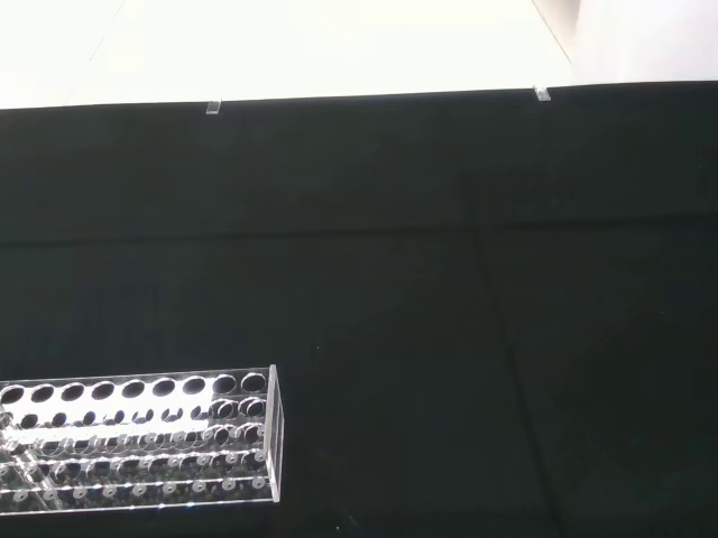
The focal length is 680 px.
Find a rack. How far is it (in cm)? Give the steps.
Location: (146, 437)
Endpoints: (137, 374), (144, 507)
Apparent size = √((144 − 137)² + (507 − 374)²) = 133 px
Physical size ≈ 10.7 cm
Distance = focal length × physical size ÷ apparent size = 680 × 10.7 ÷ 133 = 54.7 cm
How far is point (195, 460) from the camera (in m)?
0.547
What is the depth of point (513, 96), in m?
1.050
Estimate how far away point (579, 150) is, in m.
0.933
